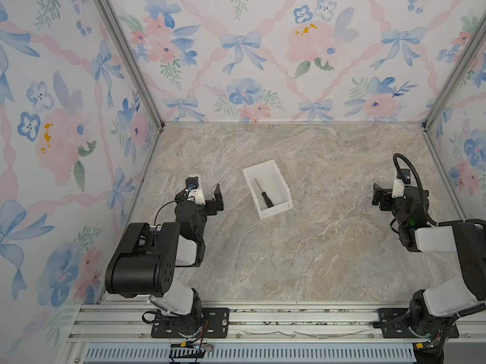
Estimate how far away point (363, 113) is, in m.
1.219
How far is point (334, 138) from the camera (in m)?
1.177
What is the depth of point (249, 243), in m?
0.900
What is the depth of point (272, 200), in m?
0.996
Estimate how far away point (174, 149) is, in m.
1.142
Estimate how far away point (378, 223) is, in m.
0.938
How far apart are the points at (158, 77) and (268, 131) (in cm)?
47.9
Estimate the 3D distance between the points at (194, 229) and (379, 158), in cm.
74.7
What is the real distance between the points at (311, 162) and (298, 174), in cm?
7.7
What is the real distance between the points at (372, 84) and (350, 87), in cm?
8.7
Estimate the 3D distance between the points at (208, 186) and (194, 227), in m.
0.306
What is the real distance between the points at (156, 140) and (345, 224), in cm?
86.3
